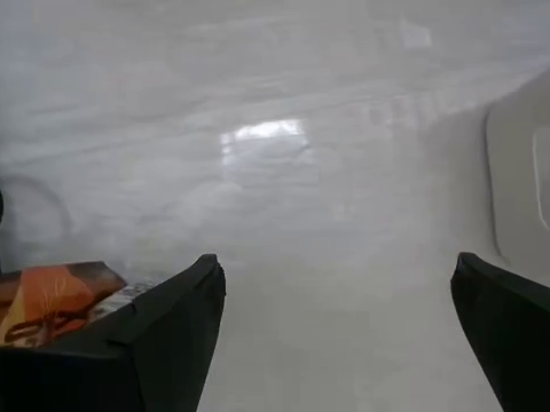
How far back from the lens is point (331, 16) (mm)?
253 millimeters

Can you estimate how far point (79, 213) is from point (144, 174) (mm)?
48 millimeters

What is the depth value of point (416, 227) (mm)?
255 millimeters

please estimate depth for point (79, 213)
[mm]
246 millimeters

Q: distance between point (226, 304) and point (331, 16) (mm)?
209 millimeters

